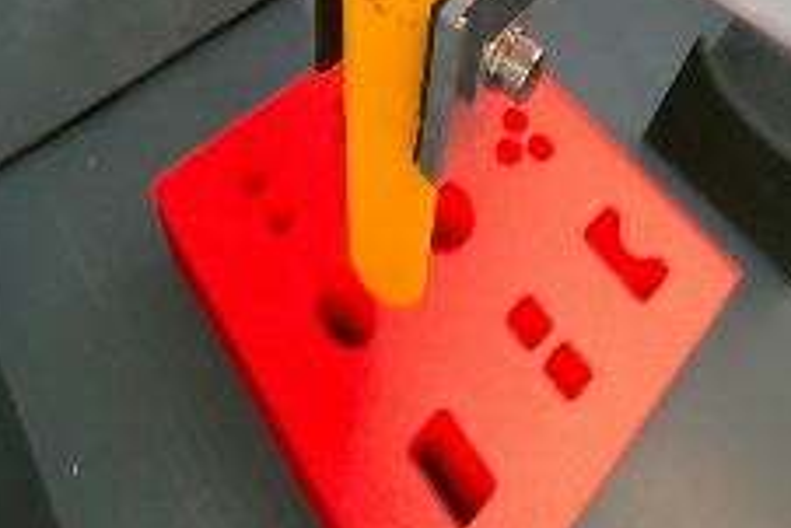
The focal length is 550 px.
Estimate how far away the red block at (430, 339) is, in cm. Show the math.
Actual span ≈ 24.0 cm
Endpoints: (274, 431), (670, 200)
Span in the image = √((670 - 274)² + (431 - 200)²) = 458 px
Distance = focal length × actual span / span in the image = 550 × 24.0 / 458 = 28.8 cm
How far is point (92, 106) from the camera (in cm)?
38.3
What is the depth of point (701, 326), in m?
0.279
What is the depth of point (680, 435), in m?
0.305
